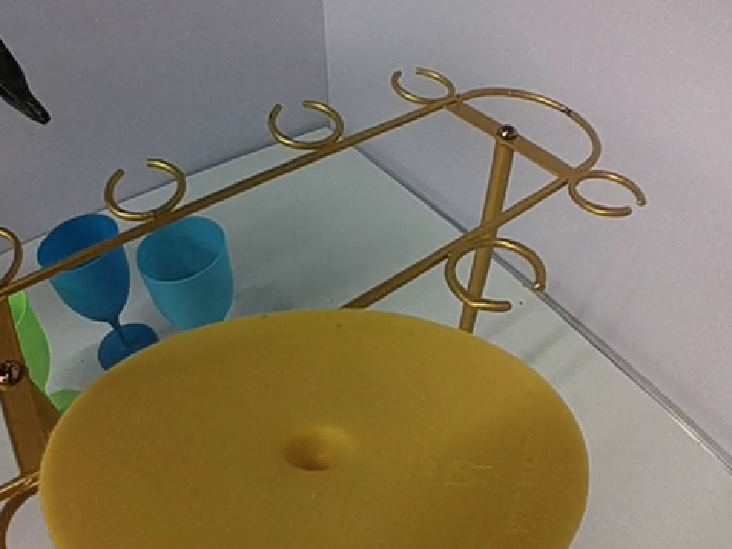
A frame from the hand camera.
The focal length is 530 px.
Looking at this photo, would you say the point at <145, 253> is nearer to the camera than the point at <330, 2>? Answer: Yep
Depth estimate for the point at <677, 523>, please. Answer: 0.406 m
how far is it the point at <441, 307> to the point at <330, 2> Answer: 0.499 m
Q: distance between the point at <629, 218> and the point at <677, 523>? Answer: 0.303 m
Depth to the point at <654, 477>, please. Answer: 0.443 m
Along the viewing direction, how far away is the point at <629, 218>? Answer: 0.484 m
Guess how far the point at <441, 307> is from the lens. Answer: 0.606 m
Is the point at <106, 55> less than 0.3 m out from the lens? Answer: Nope
